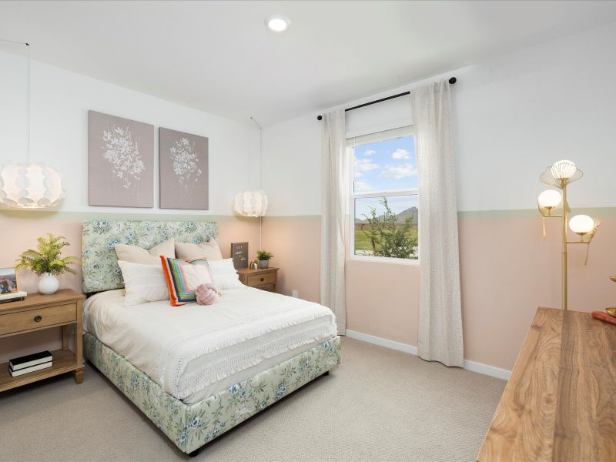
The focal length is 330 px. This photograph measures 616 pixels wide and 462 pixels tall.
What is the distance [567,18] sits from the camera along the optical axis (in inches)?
86.7

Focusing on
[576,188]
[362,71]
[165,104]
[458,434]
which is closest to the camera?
[458,434]

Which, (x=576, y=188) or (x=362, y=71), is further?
(x=362, y=71)

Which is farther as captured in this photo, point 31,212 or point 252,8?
point 31,212

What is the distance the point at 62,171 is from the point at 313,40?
2.41 meters

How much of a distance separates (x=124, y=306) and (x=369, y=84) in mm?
2928

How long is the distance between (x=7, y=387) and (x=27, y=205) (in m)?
1.30

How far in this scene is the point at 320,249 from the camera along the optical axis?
12.8ft

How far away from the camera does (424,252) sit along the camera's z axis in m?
3.01

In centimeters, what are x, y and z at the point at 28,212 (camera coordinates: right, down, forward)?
(-230, -15, 272)

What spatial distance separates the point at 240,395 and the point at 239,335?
1.13 feet

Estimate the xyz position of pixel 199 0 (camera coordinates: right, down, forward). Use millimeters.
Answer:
(-660, -1406, 2012)

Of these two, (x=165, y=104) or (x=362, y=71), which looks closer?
(x=362, y=71)

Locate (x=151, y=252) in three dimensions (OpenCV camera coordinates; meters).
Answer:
(-1.52, 0.21, 3.19)

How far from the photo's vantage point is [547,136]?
2498 millimetres

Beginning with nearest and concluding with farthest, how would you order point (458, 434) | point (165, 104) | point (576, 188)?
point (458, 434) < point (576, 188) < point (165, 104)

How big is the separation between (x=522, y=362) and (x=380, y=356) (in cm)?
205

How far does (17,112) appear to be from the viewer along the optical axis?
8.73 ft

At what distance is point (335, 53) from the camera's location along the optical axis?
2635 mm

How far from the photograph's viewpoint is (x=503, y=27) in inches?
90.5

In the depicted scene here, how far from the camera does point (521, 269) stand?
2.62m

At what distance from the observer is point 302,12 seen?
2.13 metres

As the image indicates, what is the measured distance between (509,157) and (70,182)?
3760 millimetres
